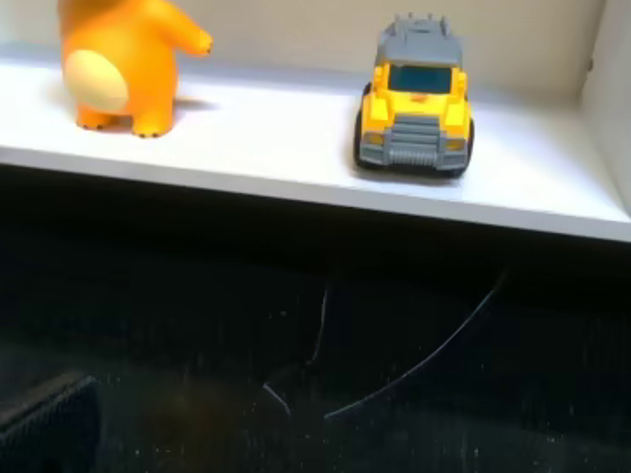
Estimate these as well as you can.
Operator: If the orange toy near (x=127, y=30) and the yellow toy truck are sorted by x with reverse=False, which ends up last, the yellow toy truck or the orange toy?
[A] the orange toy [B] the yellow toy truck
Robot: B
Operator: If someone viewed this photo upside down, would the orange toy look lower than the yellow toy truck to them?
[A] no [B] yes
Robot: B
Operator: Discarding the one that sits higher in the picture, which of the yellow toy truck or the orange toy is kept?
[A] the orange toy [B] the yellow toy truck
Robot: B
Operator: When the wrist drifts right in the image from above the orange toy, is it going toward or away from the yellow toy truck?
[A] away from [B] toward
Robot: B
